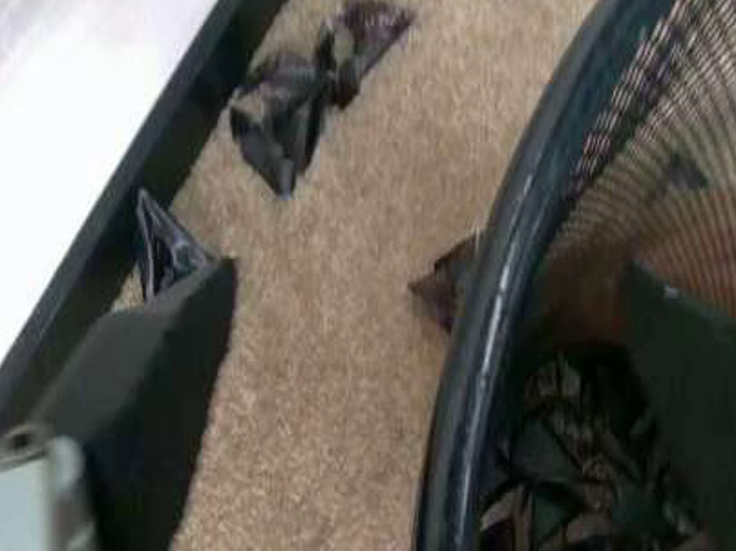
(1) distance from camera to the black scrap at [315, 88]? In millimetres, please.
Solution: ~393 mm.
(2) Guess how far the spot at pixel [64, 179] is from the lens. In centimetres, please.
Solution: ~28.0 cm.
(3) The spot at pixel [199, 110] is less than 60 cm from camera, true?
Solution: Yes.
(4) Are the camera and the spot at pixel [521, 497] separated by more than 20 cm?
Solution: Yes.
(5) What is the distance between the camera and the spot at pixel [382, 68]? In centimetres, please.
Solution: ~39.7 cm.
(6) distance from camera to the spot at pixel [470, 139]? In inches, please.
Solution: ~15.4 in.
